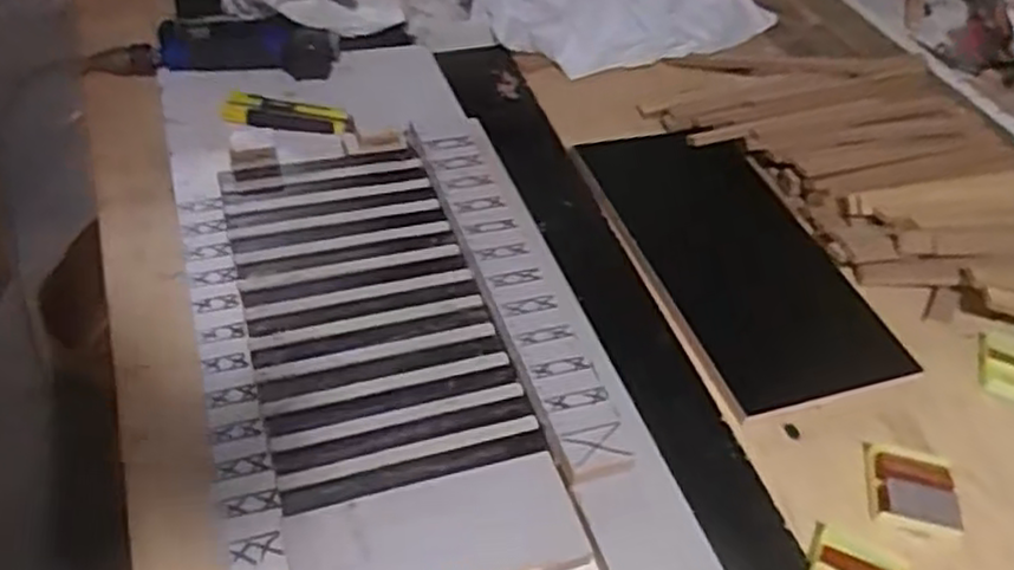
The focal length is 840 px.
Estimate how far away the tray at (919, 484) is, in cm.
63.6
